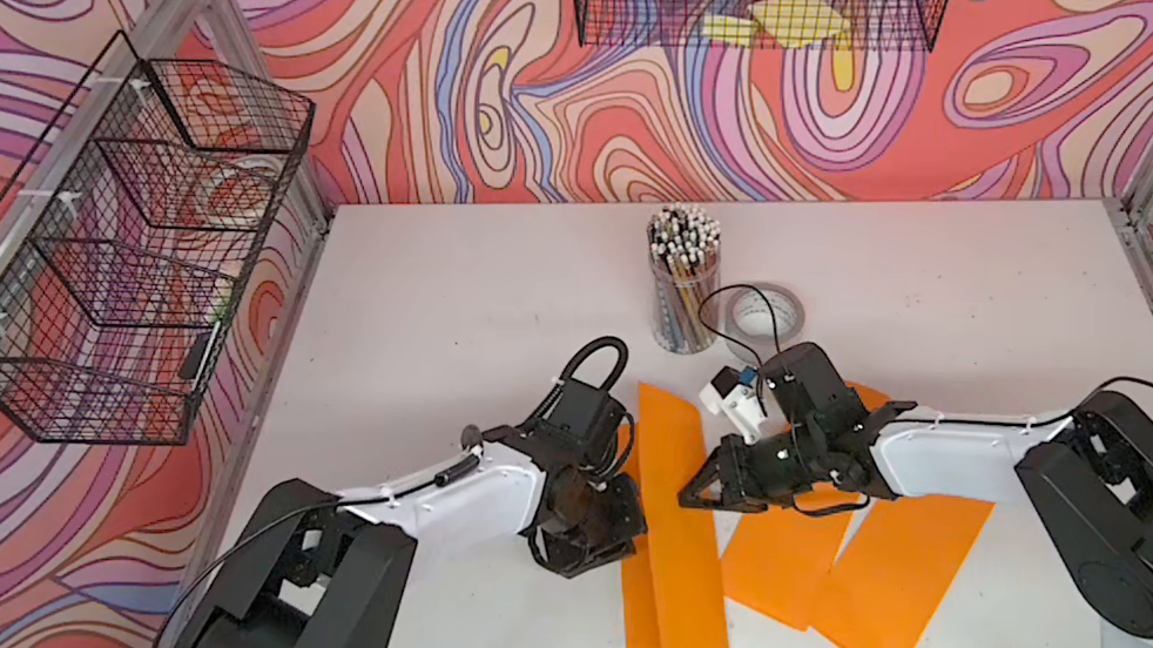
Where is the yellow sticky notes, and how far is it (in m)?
(793, 17), 0.931 m
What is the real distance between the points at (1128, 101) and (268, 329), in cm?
118.8
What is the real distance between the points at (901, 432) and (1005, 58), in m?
0.618
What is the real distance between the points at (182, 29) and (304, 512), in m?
0.649
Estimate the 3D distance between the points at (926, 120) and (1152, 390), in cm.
68.9
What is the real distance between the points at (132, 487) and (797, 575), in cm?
68.4
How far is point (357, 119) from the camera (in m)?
1.153
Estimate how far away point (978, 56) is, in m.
1.098
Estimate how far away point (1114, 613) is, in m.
0.533
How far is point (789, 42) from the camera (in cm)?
85.9
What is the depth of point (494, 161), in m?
1.210
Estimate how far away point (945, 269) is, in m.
1.167
